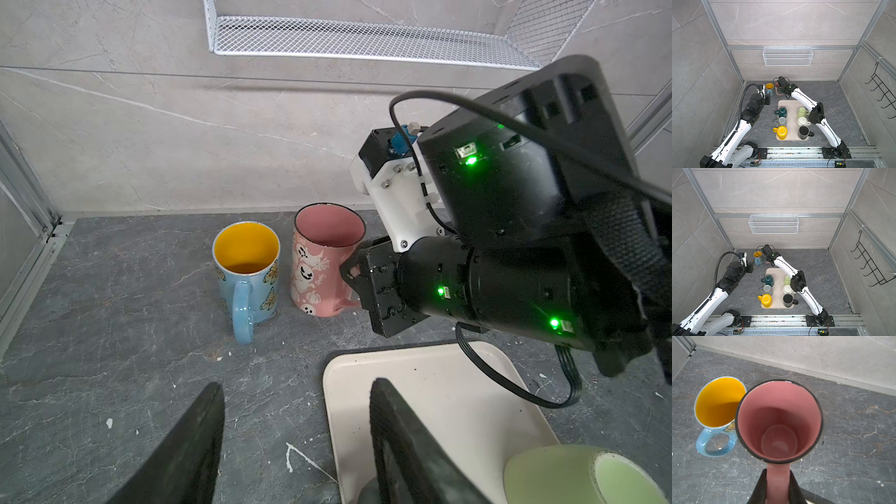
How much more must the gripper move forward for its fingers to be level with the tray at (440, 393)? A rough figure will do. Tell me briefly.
I'd say 18 cm.
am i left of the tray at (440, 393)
Yes
